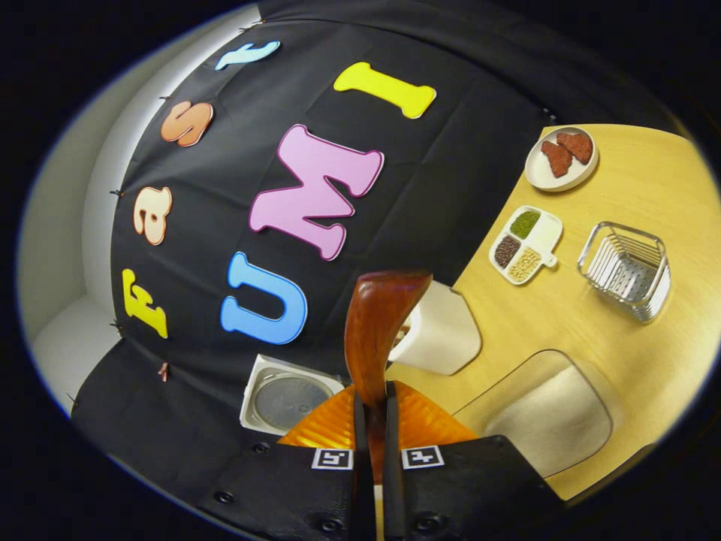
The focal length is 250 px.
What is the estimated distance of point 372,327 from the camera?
3.66 inches

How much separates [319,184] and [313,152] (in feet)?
0.359

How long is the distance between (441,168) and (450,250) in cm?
26.9

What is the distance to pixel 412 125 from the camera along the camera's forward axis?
0.538m

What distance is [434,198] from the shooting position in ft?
2.016

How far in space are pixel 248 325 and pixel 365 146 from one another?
759 millimetres

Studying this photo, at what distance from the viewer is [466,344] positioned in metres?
0.387

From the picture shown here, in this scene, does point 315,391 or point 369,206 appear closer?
point 315,391

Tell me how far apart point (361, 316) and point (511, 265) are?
0.416 m

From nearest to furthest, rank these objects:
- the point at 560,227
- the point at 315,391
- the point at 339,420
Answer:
the point at 339,420, the point at 560,227, the point at 315,391

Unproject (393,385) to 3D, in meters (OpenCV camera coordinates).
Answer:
(0.018, 0.073, 0.121)

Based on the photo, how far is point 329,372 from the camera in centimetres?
83.5

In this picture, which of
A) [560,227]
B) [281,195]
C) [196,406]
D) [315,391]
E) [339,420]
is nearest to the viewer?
[339,420]

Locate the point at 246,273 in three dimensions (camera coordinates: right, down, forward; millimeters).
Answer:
(-372, 11, 729)

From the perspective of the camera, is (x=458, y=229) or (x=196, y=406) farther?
(x=196, y=406)

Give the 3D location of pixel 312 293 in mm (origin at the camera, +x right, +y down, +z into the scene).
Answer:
(-153, 81, 748)

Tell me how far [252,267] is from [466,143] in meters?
0.768

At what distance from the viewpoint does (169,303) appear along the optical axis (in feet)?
2.440

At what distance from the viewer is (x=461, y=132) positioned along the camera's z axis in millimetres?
531

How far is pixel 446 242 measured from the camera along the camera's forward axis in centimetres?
65.9

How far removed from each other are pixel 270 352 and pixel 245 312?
0.194m

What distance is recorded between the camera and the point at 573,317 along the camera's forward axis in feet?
0.749

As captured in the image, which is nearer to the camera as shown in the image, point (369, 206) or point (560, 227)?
point (560, 227)
